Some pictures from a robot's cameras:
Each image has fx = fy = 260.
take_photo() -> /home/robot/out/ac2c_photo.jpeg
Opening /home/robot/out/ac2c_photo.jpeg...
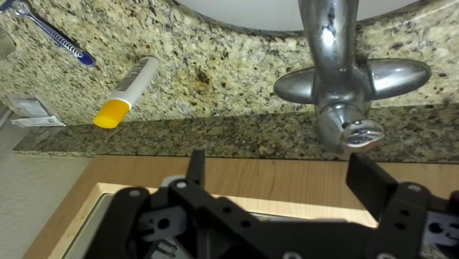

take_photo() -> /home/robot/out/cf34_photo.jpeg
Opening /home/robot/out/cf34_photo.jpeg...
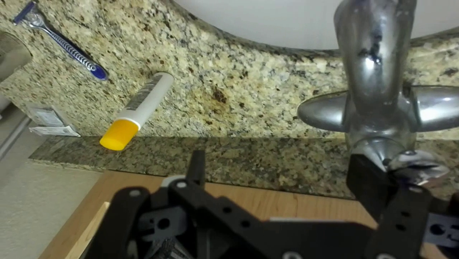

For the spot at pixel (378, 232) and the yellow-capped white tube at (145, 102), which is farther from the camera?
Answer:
the yellow-capped white tube at (145, 102)
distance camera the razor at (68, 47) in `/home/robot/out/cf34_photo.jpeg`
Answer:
0.359 metres
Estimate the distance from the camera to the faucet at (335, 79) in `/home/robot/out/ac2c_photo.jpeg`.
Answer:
0.221 metres
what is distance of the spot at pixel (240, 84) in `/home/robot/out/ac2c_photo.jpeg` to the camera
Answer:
0.350 metres
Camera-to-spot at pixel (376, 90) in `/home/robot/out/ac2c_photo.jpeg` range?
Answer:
0.270 metres
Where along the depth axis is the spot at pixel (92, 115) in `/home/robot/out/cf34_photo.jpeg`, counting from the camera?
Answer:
0.502 metres
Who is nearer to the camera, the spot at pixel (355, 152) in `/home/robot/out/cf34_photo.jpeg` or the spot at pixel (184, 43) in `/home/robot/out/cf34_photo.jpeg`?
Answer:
the spot at pixel (355, 152) in `/home/robot/out/cf34_photo.jpeg`
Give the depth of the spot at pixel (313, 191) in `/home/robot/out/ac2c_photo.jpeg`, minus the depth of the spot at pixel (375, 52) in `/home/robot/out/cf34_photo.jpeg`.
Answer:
0.125 metres
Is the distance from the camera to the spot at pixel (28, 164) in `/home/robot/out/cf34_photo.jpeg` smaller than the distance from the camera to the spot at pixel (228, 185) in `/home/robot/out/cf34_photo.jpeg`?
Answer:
nope
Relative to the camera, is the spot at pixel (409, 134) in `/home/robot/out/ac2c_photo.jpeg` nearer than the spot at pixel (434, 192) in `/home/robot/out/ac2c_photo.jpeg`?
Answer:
nope
